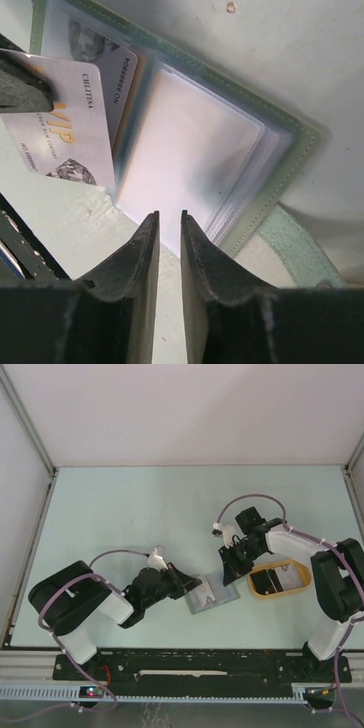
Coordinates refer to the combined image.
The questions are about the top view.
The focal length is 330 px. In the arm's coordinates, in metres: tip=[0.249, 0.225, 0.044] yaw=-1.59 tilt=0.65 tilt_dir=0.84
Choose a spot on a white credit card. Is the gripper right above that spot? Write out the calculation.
White credit card: pixel (60, 129)
Where the gripper would land: (188, 200)
Error right in the picture ≈ -0.058 m
Error up in the picture ≈ 0.034 m
Picture right, in the arm's axes = (cos(yaw), sin(yaw)) = (cos(-1.59), sin(-1.59)) = (-0.019, -1.000)
Picture up, in the arm's axes = (-sin(yaw), cos(yaw)) = (1.000, -0.019)
Move = error right × picture right + error up × picture up = -0.058 × (-0.019, -1.000) + 0.034 × (1.000, -0.019) = (0.035, 0.057) m
Goal = tip + move = (0.249, 0.225) + (0.035, 0.057) = (0.284, 0.282) m
Length of the move = √(0.035² + 0.057²) = 0.067 m
Lined up (within 0.02 m)? 0.067 ≥ 0.02, so no
